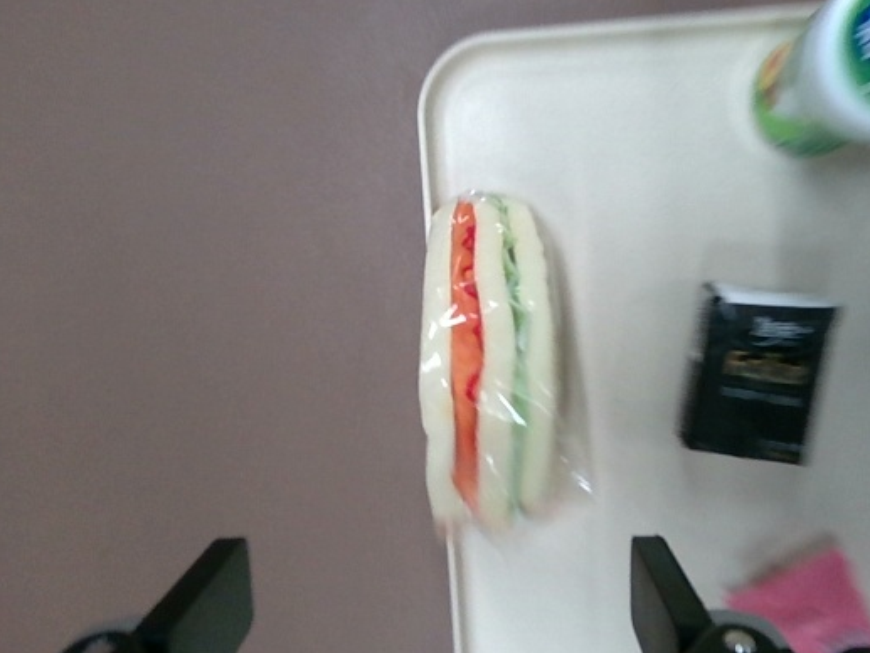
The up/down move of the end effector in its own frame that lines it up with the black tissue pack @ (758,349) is 0.027 metres up.
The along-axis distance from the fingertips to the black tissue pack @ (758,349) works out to 0.118 metres.
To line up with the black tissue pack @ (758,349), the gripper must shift right.
